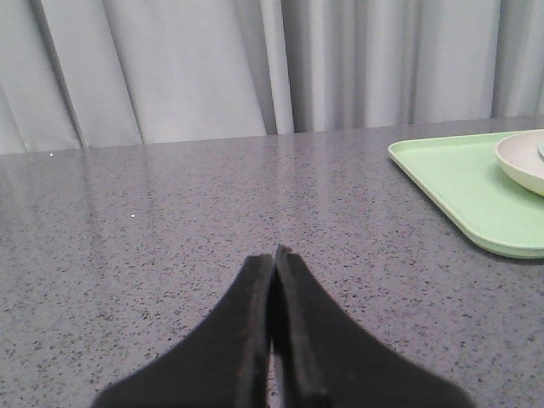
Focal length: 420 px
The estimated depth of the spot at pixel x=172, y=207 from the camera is 0.411 m.
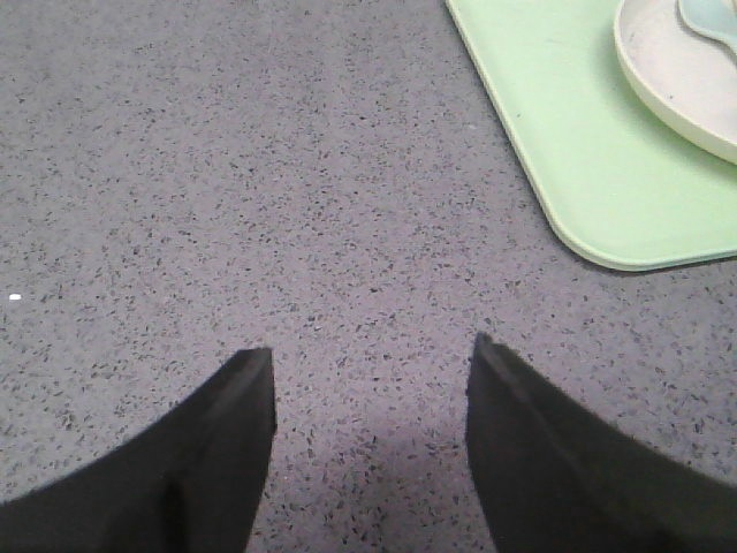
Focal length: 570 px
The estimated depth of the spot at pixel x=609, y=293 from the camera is 0.263 m.
